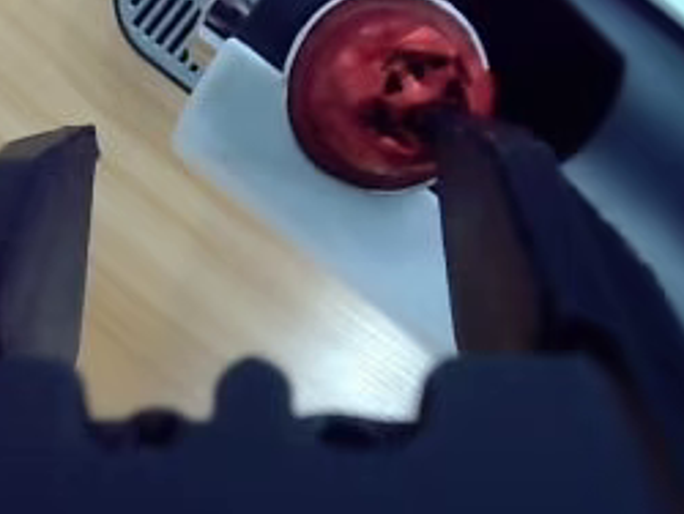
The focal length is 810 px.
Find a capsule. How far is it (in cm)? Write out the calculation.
Pixel: (384, 86)
Endpoints: (313, 163), (454, 9)
Apparent span = √((454 − 313)² + (163 − 9)²) = 209 px
Real span ≈ 3.5 cm
Distance from the camera = focal length × real span / apparent span = 810 × 3.5 / 209 = 13.6 cm
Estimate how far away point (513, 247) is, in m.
0.086
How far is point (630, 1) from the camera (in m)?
0.142
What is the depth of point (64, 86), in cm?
36.0
